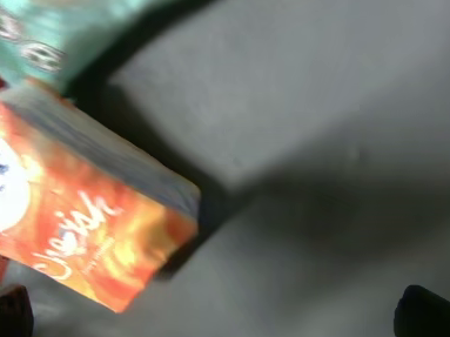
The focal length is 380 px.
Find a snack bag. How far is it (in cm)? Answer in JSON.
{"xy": [59, 196], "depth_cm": 11.7}
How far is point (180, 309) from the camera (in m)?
0.163
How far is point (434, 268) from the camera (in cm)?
13.6
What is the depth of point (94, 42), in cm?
11.8
